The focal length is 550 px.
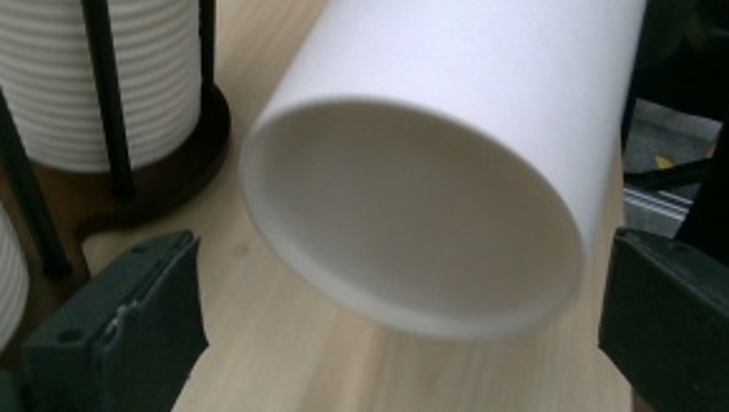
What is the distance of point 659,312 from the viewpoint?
3.16 inches

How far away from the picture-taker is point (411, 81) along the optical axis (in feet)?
0.24

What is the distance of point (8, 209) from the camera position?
0.581ft

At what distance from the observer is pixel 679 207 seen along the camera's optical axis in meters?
1.30

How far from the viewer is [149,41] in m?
0.17

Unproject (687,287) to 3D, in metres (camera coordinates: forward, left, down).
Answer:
(0.075, -0.044, 0.011)

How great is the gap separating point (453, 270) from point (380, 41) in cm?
3.9

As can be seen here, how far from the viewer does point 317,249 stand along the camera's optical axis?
9.9 cm

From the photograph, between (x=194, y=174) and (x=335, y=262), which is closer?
(x=335, y=262)

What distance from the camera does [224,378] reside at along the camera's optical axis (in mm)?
168

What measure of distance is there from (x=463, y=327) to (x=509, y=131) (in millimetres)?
40

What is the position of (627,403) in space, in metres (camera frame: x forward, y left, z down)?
(0.190, -0.092, 0.069)

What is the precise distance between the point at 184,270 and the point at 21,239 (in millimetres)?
113

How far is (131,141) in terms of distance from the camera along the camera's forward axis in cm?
19.3

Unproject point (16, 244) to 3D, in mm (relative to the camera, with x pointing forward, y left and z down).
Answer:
(154, 101, 11)

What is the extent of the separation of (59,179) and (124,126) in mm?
40

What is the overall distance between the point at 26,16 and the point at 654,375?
0.572 feet

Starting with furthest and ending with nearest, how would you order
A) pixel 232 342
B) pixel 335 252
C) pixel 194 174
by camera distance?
pixel 194 174 → pixel 232 342 → pixel 335 252

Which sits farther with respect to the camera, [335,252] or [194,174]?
[194,174]

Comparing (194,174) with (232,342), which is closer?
(232,342)

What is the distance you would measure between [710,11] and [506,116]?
329mm

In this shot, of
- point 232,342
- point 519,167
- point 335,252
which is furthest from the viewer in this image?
point 232,342

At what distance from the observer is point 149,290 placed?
0.08 meters
